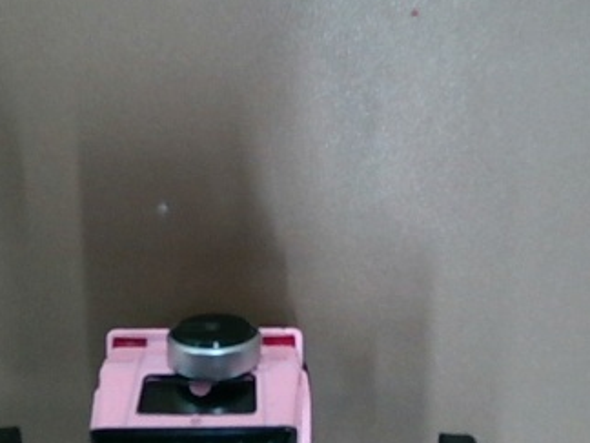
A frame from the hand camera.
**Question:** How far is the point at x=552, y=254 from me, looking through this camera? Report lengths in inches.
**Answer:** roughly 7.6 in

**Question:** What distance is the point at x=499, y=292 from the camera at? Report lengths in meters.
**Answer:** roughly 0.194 m

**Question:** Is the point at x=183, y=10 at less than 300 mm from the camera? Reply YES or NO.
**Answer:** YES

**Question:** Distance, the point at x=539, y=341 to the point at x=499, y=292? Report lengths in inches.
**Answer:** roughly 0.8 in

